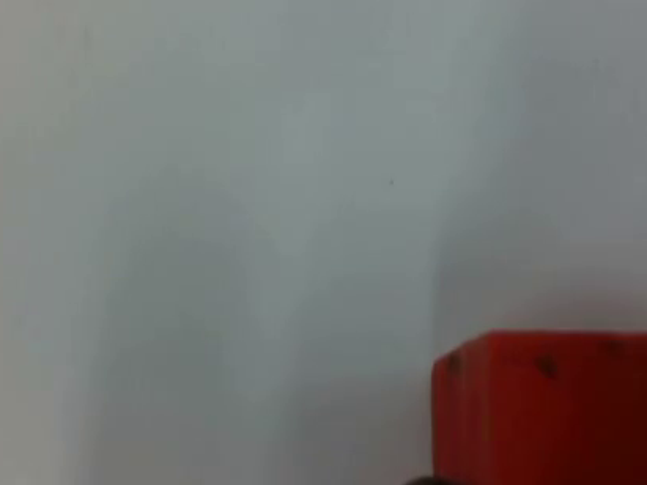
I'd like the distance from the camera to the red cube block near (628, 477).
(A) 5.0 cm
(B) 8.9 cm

B

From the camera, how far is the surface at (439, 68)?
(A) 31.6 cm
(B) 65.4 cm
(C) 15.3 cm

C

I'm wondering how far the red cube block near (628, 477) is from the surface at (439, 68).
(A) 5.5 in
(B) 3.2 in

B

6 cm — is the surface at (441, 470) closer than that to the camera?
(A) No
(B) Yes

A

